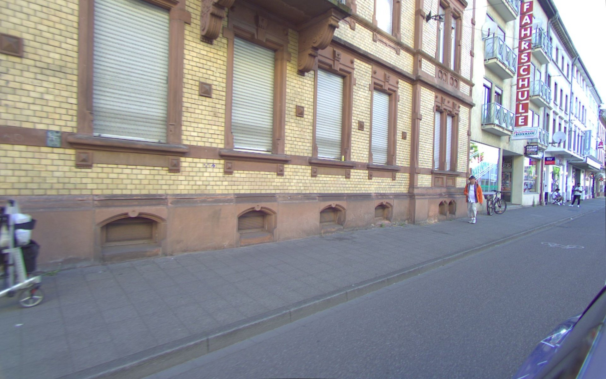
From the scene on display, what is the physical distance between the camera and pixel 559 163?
25775 millimetres

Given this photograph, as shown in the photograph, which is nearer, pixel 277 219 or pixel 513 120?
pixel 277 219

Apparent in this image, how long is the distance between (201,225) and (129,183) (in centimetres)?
129

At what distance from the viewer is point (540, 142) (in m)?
19.3

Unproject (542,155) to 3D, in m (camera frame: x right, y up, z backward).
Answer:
(16.65, 1.99, -21.44)

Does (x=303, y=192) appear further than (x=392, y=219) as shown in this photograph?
No

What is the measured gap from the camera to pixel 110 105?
4691 millimetres

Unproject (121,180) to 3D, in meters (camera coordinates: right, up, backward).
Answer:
(-2.63, 0.08, -4.66)

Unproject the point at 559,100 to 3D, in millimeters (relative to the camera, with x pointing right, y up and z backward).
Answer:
(20656, 6500, -24884)

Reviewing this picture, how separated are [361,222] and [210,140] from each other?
15.1 feet

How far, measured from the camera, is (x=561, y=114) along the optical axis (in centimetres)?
2597

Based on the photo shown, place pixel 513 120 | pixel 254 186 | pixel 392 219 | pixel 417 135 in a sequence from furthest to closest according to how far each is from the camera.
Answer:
pixel 513 120
pixel 417 135
pixel 392 219
pixel 254 186

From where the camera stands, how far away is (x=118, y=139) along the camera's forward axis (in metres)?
4.53

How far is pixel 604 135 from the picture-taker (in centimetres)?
4661

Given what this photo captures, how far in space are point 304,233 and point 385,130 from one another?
14.7 ft

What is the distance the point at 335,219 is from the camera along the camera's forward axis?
803 centimetres

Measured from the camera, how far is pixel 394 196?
31.1 feet

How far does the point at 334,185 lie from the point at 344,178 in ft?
1.33

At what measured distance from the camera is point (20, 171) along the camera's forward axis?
3909 mm

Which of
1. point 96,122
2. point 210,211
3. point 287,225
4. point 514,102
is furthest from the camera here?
point 514,102

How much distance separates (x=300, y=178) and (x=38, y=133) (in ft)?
14.9

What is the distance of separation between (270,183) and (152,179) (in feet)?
7.55

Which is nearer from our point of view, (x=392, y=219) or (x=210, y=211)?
(x=210, y=211)
